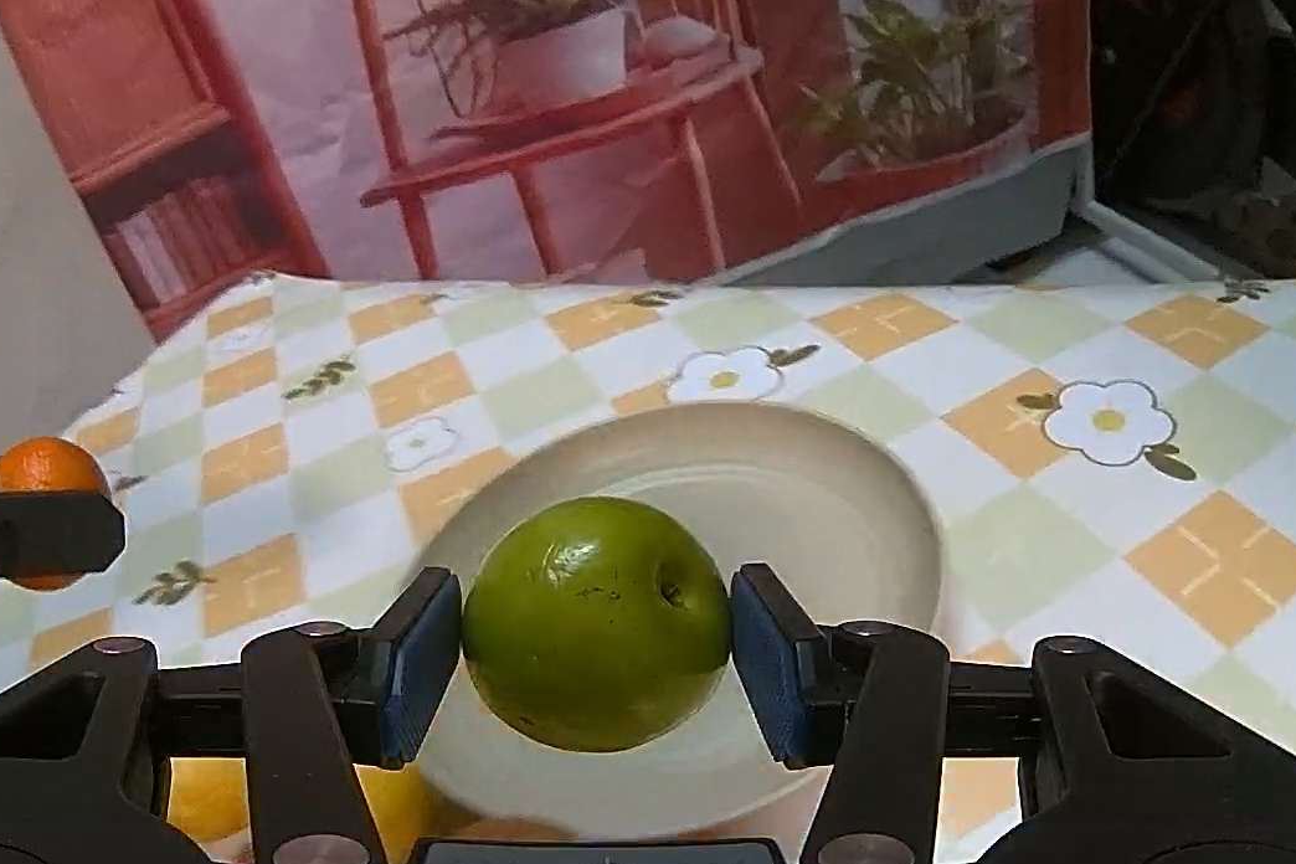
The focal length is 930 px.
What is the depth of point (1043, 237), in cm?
124.7
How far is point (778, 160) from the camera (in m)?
1.061
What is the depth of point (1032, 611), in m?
0.281
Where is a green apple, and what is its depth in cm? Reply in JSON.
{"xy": [592, 631], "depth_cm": 13.1}
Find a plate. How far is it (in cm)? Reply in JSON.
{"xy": [772, 486], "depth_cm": 36.0}
